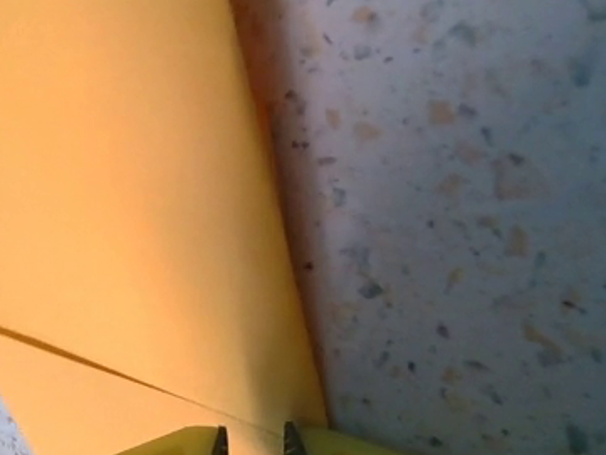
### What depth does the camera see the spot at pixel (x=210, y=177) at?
89 mm

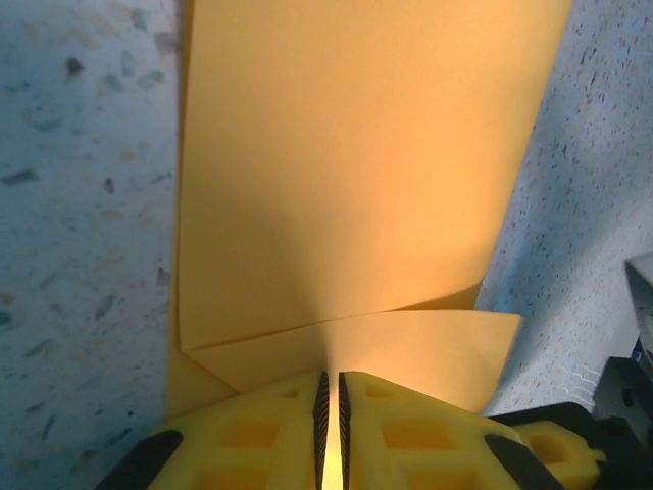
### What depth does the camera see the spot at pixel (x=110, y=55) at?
48 mm

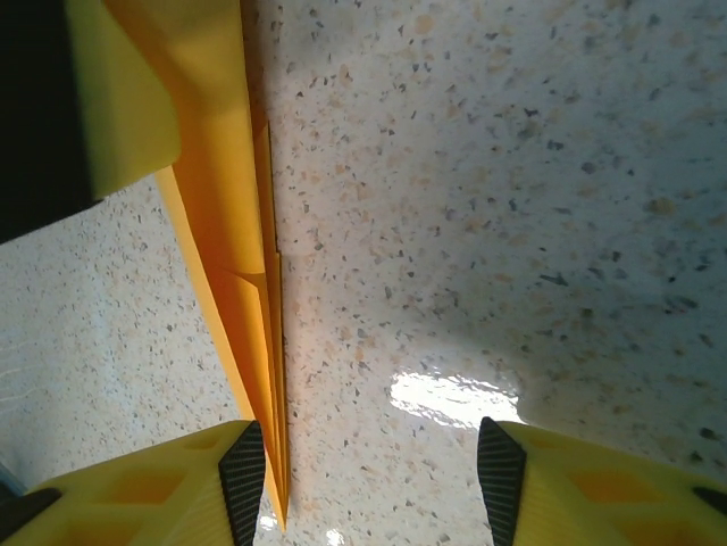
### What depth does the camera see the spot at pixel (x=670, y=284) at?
80 mm

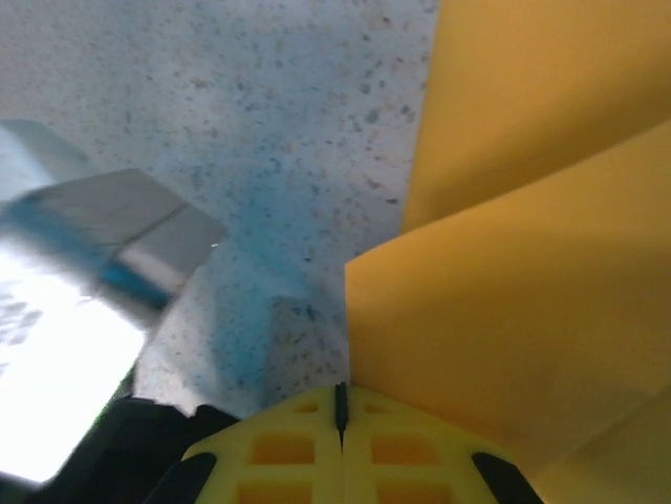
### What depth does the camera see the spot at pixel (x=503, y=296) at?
73 mm

